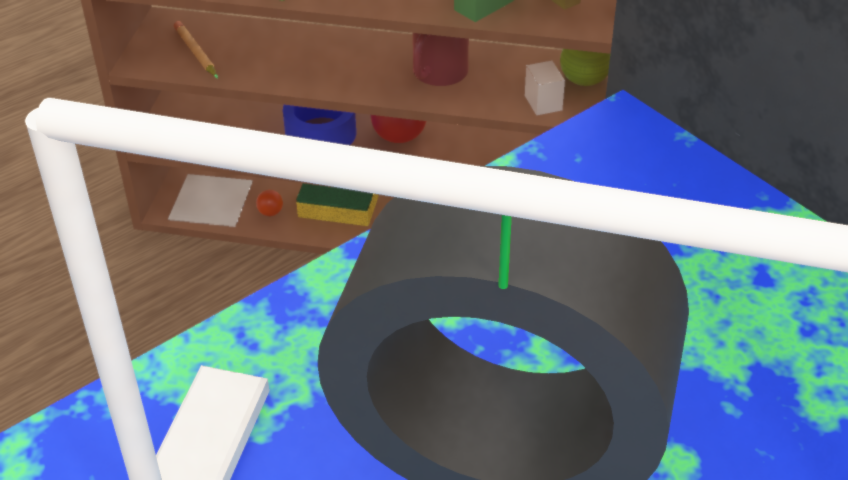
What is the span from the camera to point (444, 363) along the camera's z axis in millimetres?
430

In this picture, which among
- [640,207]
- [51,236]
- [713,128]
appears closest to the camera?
[640,207]

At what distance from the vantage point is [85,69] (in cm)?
226.5

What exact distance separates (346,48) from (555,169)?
1.190 m

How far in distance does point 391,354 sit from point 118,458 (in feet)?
0.544

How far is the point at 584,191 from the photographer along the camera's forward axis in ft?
1.018

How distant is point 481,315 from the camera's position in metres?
0.352

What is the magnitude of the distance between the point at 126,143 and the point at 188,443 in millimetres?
204

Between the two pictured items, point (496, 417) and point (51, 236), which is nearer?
point (496, 417)

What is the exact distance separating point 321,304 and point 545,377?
16.9 cm

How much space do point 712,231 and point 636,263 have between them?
0.063 m

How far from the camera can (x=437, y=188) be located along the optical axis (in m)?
0.316

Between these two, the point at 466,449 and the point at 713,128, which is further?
the point at 713,128

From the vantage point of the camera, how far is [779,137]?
613mm

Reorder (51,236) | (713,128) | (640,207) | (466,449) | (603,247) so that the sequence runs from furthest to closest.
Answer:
(51,236) > (713,128) > (466,449) > (603,247) > (640,207)

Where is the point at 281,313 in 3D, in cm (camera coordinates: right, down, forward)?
(-6.5, 3.3, 57.3)

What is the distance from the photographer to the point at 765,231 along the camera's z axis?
301 mm

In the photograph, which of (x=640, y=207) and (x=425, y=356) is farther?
(x=425, y=356)

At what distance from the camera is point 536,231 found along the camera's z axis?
356mm

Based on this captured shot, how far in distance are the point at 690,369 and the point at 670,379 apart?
0.618 ft

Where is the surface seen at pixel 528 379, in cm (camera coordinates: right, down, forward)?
(3.6, 4.8, 43.4)

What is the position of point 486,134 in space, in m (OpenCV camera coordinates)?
(0.093, -0.157, 1.876)

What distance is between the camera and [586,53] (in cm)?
168.0
